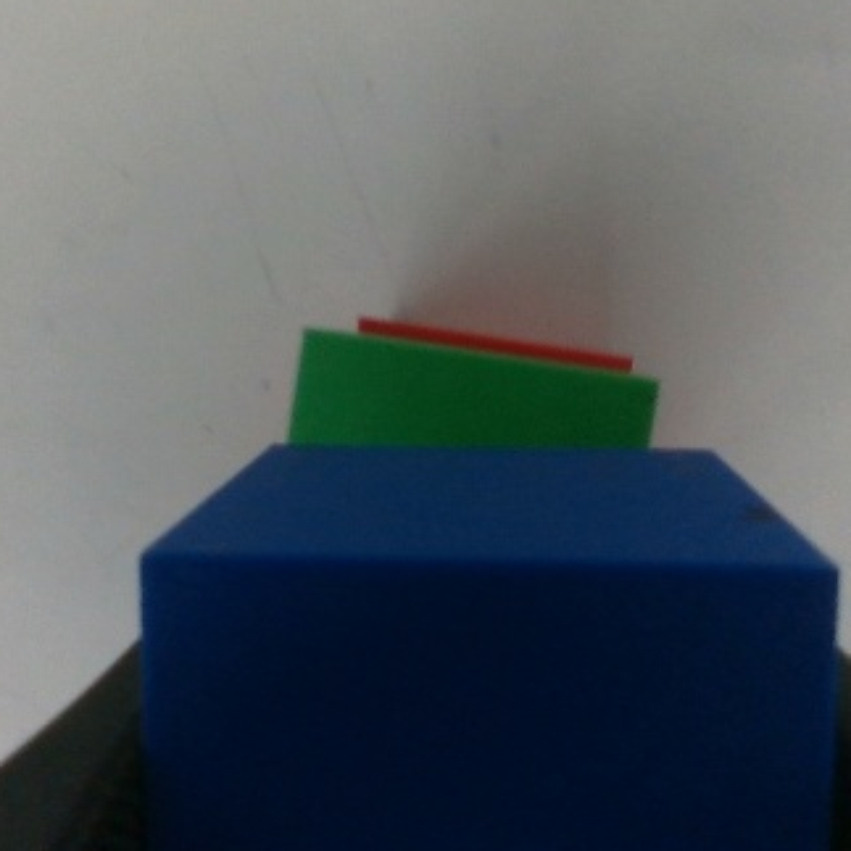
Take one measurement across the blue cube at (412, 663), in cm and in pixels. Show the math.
Physical size ~ 5.6 cm
Edges: (143, 663), (839, 663)
Size in pixels = 839 - 143 = 696 px
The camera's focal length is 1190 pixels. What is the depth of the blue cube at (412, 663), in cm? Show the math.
Distance = focal length * physical size / size in pixels = 1190 * 5.6 / 696 = 9.6 cm
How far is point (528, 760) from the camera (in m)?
0.096
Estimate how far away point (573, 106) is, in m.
0.259
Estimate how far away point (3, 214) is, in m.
0.263
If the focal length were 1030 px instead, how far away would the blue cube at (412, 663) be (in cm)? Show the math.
Distance = focal length * physical size / size in pixels = 1030 * 5.6 / 696 = 8.3 cm
